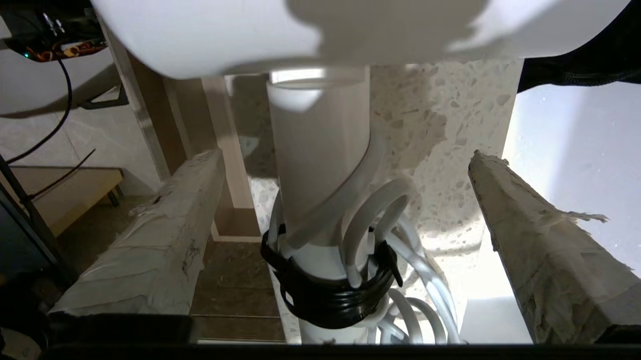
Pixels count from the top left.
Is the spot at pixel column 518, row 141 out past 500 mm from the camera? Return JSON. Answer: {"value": false}
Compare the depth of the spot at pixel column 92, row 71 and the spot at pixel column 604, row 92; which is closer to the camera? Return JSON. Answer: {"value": "spot at pixel column 604, row 92"}
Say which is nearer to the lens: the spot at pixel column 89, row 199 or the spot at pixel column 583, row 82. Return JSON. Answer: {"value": "spot at pixel column 583, row 82"}
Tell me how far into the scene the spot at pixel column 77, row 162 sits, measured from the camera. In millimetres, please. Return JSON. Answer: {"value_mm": 1118}
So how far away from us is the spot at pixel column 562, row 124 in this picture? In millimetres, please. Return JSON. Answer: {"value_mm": 279}
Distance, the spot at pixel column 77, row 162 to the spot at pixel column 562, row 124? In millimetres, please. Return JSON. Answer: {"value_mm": 1360}
